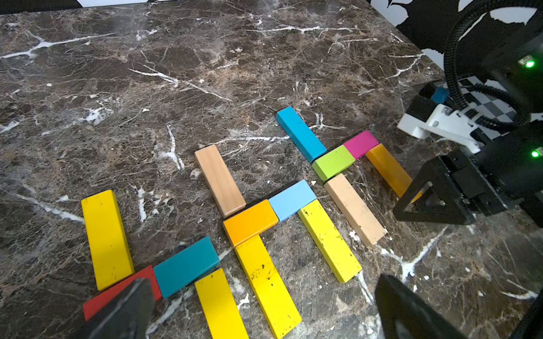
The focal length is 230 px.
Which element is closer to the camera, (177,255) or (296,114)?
(177,255)

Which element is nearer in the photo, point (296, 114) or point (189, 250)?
point (189, 250)

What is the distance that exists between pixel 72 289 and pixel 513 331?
492 millimetres

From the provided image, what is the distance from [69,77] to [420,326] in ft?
1.475

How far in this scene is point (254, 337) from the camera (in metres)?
0.237

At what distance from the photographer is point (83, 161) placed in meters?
0.269

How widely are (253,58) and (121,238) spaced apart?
34.8 centimetres

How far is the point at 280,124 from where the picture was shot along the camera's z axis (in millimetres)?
362

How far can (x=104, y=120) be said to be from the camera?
29.9 cm

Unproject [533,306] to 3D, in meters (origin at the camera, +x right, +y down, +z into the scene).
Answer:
(0.337, 0.164, 0.326)

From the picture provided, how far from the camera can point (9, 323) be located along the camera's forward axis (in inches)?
7.72

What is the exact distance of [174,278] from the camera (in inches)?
8.98

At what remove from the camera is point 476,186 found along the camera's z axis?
0.233 metres

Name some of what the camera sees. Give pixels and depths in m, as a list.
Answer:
- tan block (219, 183): 0.284 m
- yellow block (107, 237): 0.230 m
- yellow blocks (267, 283): 0.248 m
- blue block (299, 133): 0.348 m

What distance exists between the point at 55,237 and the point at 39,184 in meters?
0.064

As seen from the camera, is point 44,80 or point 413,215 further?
point 44,80

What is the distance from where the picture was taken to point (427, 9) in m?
0.598

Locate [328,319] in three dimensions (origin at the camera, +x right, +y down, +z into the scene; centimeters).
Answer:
(6.0, 14.9, 26.0)
